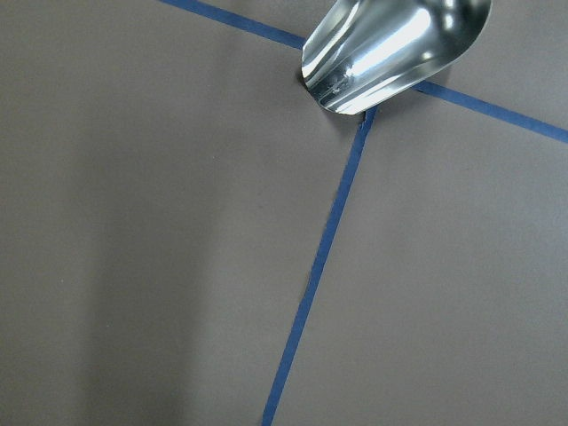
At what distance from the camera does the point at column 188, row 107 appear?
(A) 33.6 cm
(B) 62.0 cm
(A)

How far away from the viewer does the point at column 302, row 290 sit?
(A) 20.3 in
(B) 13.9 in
(B)

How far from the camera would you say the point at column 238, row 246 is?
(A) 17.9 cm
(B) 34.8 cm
(B)

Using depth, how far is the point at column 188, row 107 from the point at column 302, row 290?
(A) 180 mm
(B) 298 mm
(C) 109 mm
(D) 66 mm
(A)

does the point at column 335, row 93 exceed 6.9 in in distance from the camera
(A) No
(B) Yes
(B)

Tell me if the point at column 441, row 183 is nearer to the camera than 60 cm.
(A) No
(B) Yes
(B)

